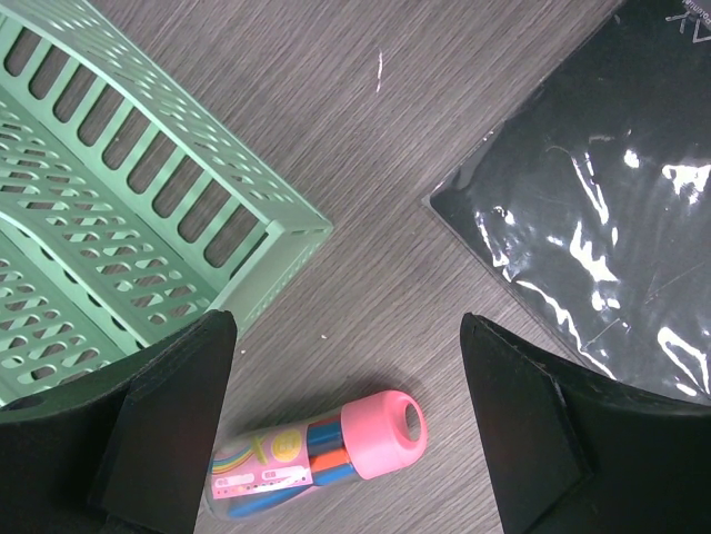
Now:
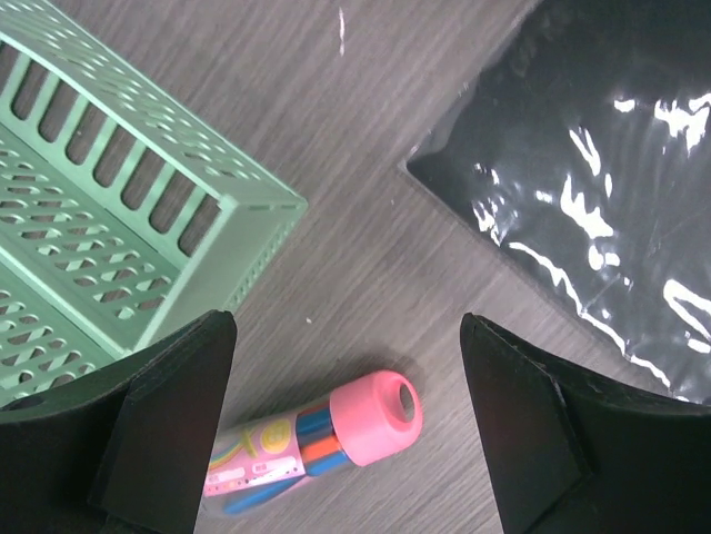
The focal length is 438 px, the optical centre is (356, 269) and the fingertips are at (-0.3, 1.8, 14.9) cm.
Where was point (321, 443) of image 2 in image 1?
[330, 455]
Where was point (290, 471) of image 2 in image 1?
[298, 479]
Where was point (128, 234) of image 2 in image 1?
[156, 240]
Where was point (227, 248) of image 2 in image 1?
[265, 267]
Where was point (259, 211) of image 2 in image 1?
[296, 236]
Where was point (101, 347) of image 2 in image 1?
[118, 347]
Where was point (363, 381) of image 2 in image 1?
[374, 398]
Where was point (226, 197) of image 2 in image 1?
[273, 223]
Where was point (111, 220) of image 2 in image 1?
[141, 226]
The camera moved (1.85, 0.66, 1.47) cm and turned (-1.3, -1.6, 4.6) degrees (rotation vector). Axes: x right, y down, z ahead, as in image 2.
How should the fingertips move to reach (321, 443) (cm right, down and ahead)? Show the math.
Match in image 1: (330, 455)
Lens distortion: small
With the camera's turn undone = (330, 455) rotated by (1.3, 1.6, -4.6) degrees = (357, 444)
Parallax in x = 357 - 321 = 36 px
Pixels from centre = 357 - 356 = 1 px
Depth = (focal length * move right - pixels from centre * move ahead) / parallax = (438 * 1.85 - 1 * 1.47) / 36 = (810.3 - 1.47) / 36 = 808.83 / 36 = 22.5 cm
Right of the camera = (x - centre x) * depth / focal length = (321 - 356) * 22.5 / 438 = -1.8 cm
Down from the camera = (y - centre y) * depth / focal length = (443 - 269) * 22.5 / 438 = 8.9 cm
From the fingertips = (right, down, depth) - fingertips = (-1.8, 8.9, 22.5) - (-0.3, 1.8, 14.9) = (-1.5, 7.1, 7.6) cm
Would the fingertips close on that exact spot? no
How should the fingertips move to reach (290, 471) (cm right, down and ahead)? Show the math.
Match in image 1: (298, 479)
Lens distortion: small
With the camera's turn undone = (298, 479) rotated by (1.3, 1.6, -4.6) degrees = (327, 470)
Parallax in x = 327 - 290 = 37 px
Pixels from centre = 327 - 356 = -29 px
Depth = (focal length * move right - pixels from centre * move ahead) / parallax = (438 * 1.85 - (-29) * 1.47) / 37 = (810.3 - (-42.63)) / 37 = 852.93 / 37 = 23.1 cm
Right of the camera = (x - centre x) * depth / focal length = (290 - 356) * 23.1 / 438 = -3.5 cm
Down from the camera = (y - centre y) * depth / focal length = (471 - 269) * 23.1 / 438 = 10.7 cm
From the fingertips = (right, down, depth) - fingertips = (-3.5, 10.7, 23.1) - (-0.3, 1.8, 14.9) = (-3.2, 8.9, 8.2) cm
Would the fingertips close on that exact spot? no
